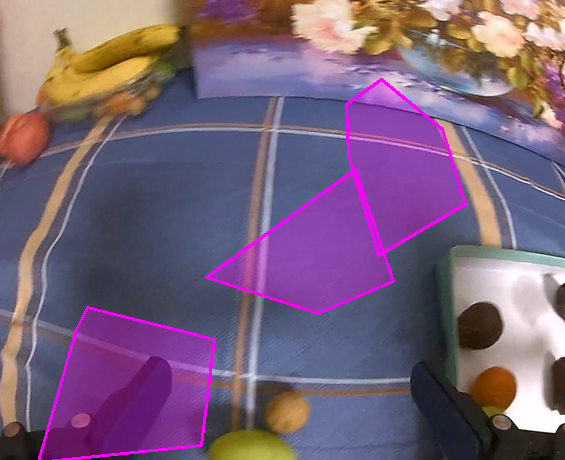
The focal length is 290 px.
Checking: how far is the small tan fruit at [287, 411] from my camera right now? approx. 136 millimetres
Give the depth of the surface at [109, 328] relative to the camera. approx. 175 millimetres
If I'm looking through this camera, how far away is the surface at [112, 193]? approx. 237 millimetres
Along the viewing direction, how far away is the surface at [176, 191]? approx. 235 millimetres
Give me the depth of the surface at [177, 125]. approx. 286 millimetres
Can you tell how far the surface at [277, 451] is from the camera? approx. 117 millimetres
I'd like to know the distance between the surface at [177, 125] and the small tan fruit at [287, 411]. approx. 288 millimetres
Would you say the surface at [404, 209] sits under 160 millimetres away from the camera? no
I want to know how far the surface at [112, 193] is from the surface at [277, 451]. approx. 251 millimetres
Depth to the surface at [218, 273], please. approx. 198 millimetres
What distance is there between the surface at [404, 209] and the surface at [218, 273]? approx. 158 millimetres
